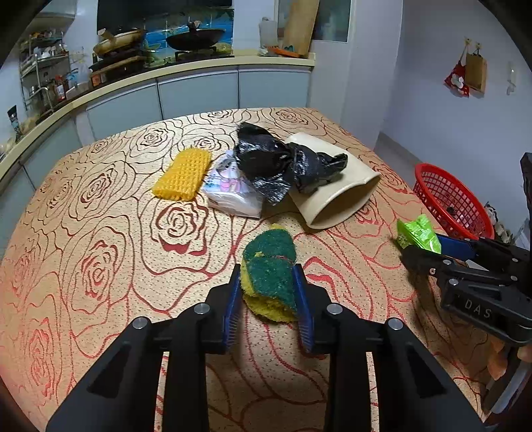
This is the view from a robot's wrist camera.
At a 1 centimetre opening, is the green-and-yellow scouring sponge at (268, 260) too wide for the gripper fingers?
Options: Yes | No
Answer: Yes
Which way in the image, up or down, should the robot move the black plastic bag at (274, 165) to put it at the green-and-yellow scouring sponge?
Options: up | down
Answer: down
